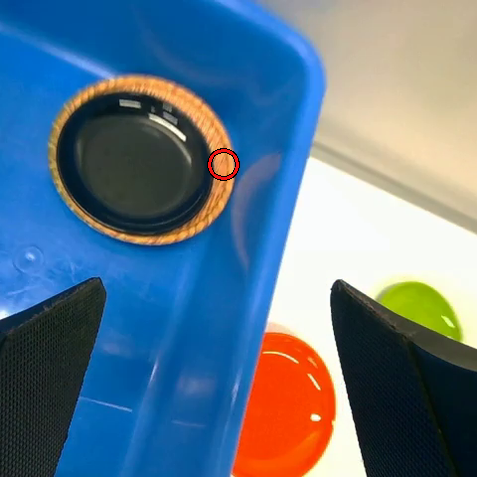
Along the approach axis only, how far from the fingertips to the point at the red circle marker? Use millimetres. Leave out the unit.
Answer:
248
